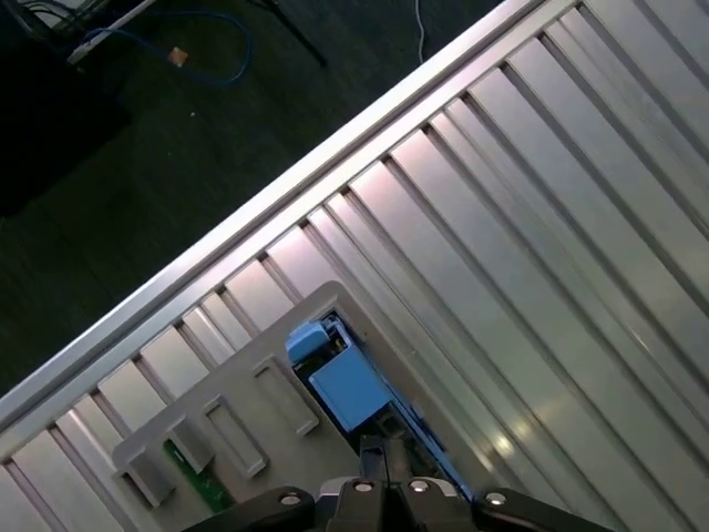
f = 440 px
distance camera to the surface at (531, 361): 32.7 centimetres
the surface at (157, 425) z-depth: 31.3 centimetres
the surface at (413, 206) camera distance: 33.2 centimetres
